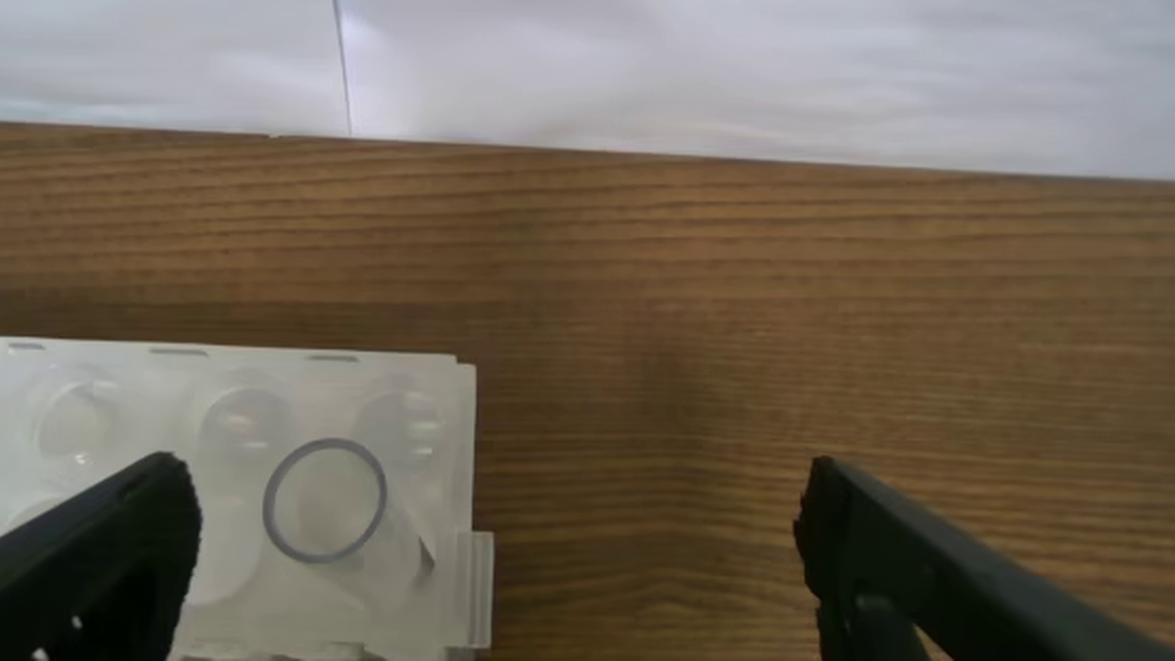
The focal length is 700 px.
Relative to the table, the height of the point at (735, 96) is 3.6 cm.
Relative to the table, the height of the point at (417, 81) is 3.5 cm.
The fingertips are 12.3 cm off the table.
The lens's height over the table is 22.4 cm.
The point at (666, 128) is 1.7 cm above the table.
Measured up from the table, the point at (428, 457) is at 8.8 cm.
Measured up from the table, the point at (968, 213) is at 0.0 cm.
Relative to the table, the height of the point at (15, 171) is 0.0 cm.
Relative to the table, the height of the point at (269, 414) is 8.9 cm.
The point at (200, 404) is 8.9 cm above the table.
